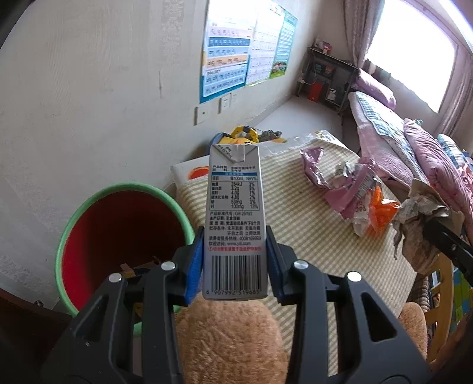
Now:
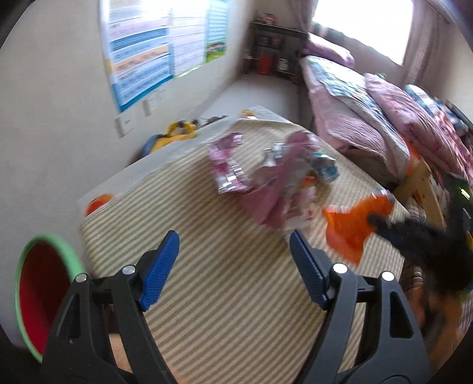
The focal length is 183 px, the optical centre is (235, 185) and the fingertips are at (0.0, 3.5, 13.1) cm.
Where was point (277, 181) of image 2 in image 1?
[353, 186]
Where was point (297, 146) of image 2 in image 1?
[367, 166]
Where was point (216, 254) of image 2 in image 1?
[308, 228]
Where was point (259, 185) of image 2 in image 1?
[336, 187]
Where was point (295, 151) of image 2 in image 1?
[366, 169]
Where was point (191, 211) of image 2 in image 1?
[289, 195]
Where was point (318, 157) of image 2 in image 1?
[373, 178]
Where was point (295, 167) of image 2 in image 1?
[366, 179]
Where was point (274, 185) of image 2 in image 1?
[350, 188]
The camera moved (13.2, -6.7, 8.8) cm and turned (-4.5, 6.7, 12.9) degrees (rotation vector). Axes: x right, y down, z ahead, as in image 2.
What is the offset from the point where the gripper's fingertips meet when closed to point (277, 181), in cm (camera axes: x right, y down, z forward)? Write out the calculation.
Match in image 1: (353, 186)
Lens distortion: too large to triangulate
Depth: about 23.9 cm
Right of the camera: about 5.7 cm
Down from the camera: about -0.5 cm
From the fingertips = (right, down, depth) - fingertips = (5.7, -0.5, 23.9) - (0.0, 3.5, 13.1) = (5.7, -4.0, 10.8) cm
Between the fingers? no
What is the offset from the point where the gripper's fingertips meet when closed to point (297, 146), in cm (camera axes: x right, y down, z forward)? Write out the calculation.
Match in image 1: (367, 166)
Lens distortion: too large to triangulate
Depth: about 24.7 cm
Right of the camera: about 8.9 cm
Down from the camera: about -5.6 cm
From the fingertips = (right, down, depth) - fingertips = (8.9, -5.6, 24.7) - (0.0, 3.5, 13.1) = (8.9, -9.1, 11.6) cm
Between the fingers? no
